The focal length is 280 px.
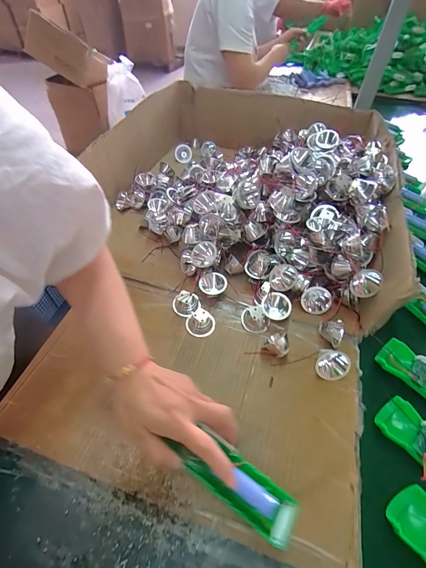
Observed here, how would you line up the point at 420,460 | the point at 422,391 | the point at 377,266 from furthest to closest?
the point at 377,266 > the point at 422,391 > the point at 420,460

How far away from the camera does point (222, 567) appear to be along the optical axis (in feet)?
0.869

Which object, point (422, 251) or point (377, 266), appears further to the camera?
point (422, 251)

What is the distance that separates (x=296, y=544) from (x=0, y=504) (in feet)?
0.998

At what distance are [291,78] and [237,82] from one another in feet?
0.803

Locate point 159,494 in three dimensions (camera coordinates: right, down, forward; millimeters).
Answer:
(-57, 223, 297)

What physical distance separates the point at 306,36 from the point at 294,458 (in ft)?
3.602

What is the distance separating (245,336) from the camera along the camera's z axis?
0.422 meters

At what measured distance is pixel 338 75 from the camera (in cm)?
101.2

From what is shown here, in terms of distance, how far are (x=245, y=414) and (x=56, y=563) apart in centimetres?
23.1

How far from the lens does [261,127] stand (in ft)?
2.301

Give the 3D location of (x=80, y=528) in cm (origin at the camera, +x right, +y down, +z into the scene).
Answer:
(-13.4, 24.7, 28.4)

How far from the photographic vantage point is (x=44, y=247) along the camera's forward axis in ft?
0.722

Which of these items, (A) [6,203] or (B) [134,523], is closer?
(A) [6,203]

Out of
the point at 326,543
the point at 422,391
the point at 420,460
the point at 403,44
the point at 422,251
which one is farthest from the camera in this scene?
the point at 403,44

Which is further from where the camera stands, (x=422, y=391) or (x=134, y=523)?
(x=422, y=391)

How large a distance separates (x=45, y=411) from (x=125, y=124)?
0.761m

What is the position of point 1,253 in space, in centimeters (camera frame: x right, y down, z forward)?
(-13.8, -2.0, 18.3)

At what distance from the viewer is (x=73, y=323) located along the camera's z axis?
418 millimetres

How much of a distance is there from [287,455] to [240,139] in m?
0.711

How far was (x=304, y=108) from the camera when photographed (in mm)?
651

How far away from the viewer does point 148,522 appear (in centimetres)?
28.7

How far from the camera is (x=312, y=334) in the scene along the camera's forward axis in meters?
0.421
